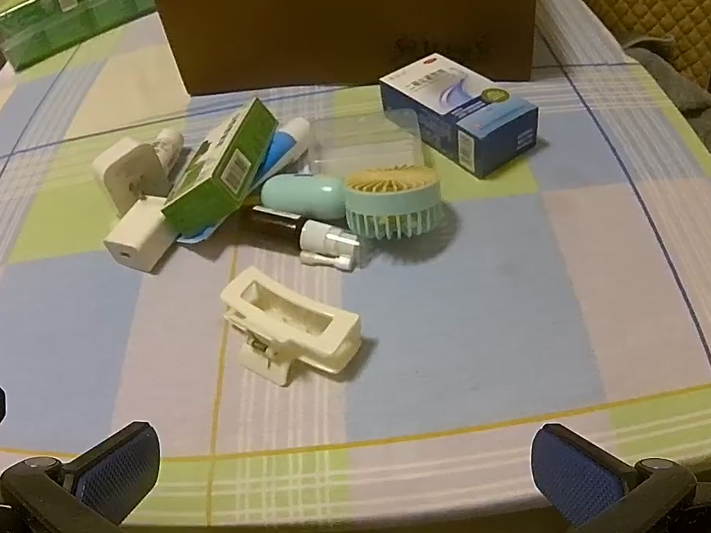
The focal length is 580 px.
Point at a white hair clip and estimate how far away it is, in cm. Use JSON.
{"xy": [291, 329], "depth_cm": 32.0}
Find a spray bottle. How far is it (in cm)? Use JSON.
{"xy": [305, 231], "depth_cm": 37.9}
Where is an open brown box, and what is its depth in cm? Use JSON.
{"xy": [347, 23], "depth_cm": 46.8}
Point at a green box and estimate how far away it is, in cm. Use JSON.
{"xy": [225, 168], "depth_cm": 38.1}
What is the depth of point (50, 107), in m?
0.605
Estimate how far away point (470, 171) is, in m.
0.421
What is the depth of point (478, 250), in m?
0.373
